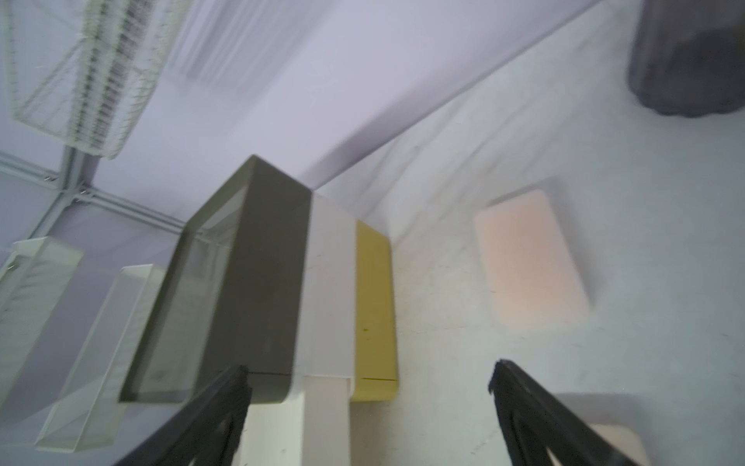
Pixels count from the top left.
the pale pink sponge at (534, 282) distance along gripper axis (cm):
12
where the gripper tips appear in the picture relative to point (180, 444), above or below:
above
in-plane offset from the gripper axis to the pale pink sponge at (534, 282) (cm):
14 right, 5 down
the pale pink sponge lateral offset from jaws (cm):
14 right
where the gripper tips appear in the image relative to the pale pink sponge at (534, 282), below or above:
below
